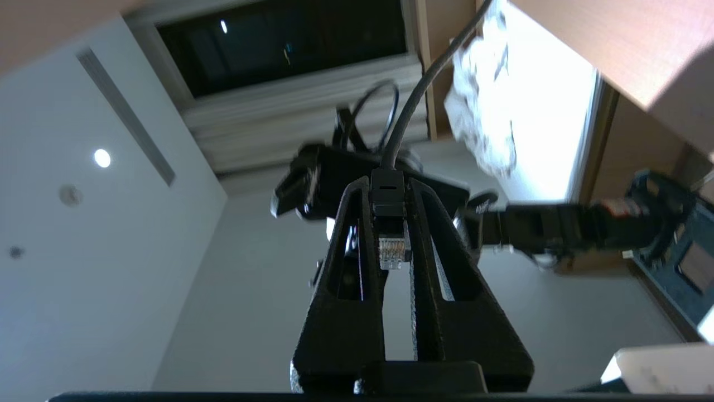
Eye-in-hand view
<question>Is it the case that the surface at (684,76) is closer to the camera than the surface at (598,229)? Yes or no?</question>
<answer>yes</answer>
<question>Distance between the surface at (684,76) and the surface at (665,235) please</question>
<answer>252 mm</answer>
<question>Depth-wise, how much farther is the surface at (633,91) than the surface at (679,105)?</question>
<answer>84 mm</answer>
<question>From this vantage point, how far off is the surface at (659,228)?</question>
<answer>575 mm</answer>
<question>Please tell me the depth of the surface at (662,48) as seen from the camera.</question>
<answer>483 mm</answer>
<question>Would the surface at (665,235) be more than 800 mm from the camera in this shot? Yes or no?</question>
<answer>no</answer>
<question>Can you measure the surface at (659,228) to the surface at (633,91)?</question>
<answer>222 mm</answer>
